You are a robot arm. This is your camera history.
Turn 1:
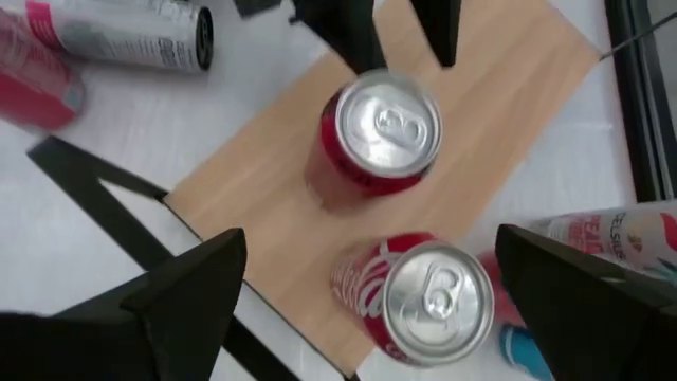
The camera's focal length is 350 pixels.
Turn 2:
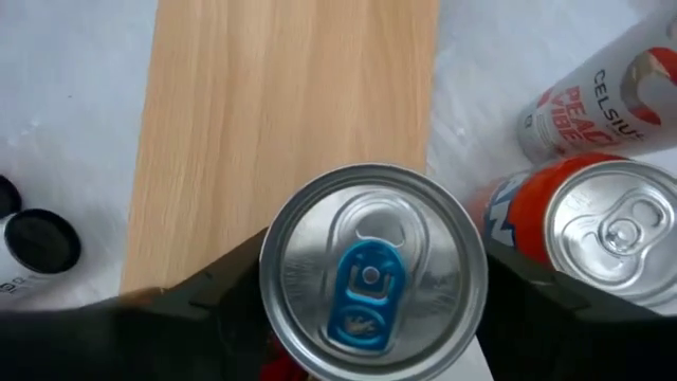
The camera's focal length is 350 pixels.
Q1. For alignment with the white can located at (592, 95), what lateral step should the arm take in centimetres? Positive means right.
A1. +10.5

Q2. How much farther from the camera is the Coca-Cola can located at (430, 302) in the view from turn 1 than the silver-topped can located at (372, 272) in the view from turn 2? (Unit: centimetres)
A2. 7.5

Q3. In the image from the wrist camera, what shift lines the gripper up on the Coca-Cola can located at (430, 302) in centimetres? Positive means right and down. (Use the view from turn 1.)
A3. +3.1, +4.6

